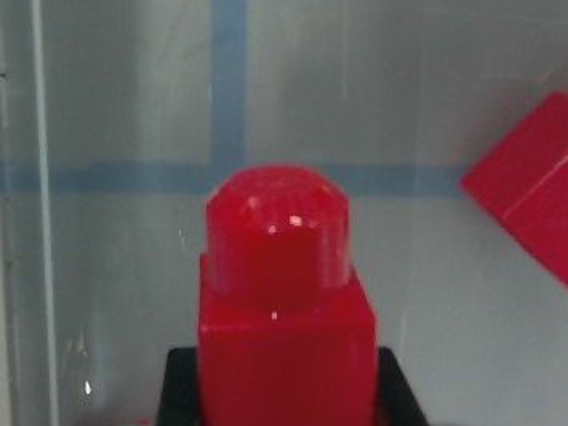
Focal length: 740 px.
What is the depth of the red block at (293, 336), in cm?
13.0
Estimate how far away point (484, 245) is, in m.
0.234
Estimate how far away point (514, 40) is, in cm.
22.0
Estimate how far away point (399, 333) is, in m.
0.240
